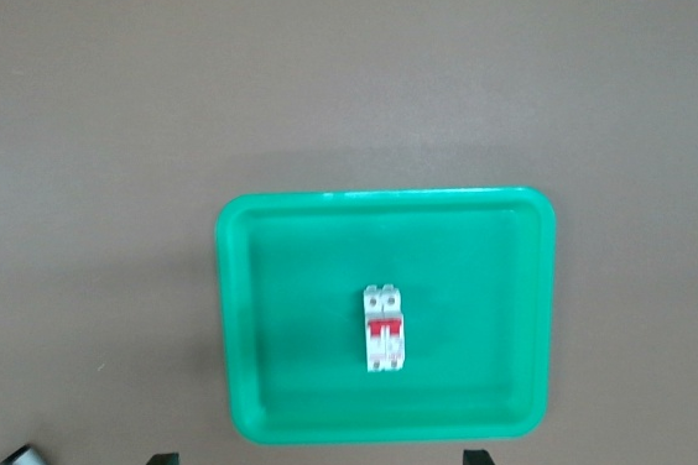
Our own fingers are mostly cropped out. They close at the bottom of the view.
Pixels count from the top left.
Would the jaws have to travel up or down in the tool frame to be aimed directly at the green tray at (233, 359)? Down.
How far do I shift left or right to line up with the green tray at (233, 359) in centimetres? Left 11.2 cm.
